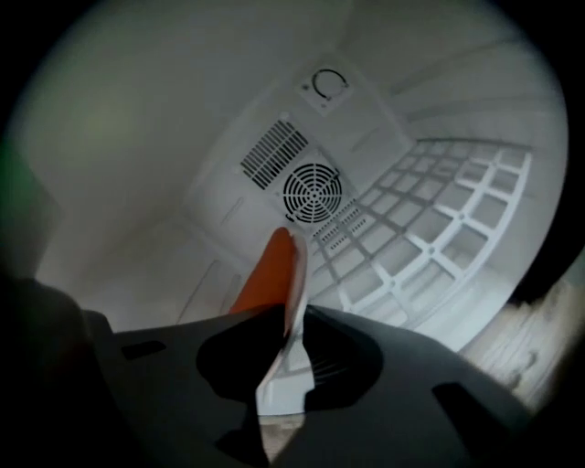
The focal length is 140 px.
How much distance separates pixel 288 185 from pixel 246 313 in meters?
0.165

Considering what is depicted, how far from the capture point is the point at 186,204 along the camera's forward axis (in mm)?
200

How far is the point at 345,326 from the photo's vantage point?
6.0 cm

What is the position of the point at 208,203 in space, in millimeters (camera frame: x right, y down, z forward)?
(-137, -51, 202)

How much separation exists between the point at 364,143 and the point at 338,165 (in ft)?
0.169

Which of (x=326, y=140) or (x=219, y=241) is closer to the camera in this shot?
(x=326, y=140)

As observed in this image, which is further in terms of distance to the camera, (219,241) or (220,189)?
(219,241)

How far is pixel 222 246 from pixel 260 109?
22.4 cm

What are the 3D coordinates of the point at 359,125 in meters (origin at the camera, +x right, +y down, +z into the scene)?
(0.092, -0.151, 0.151)

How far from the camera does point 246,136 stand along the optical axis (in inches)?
6.41

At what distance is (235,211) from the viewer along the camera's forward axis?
0.672 feet

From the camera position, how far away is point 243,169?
181 mm

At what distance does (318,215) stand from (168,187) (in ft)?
0.798

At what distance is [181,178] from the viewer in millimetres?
173

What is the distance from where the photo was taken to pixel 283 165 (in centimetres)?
17.8

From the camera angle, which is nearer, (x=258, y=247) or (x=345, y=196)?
(x=345, y=196)

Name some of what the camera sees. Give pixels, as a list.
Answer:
- white wire shelf (440,228)
- orange food (266,279)
- plate (295,302)
- round fan grille (312,191)

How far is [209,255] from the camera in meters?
0.218
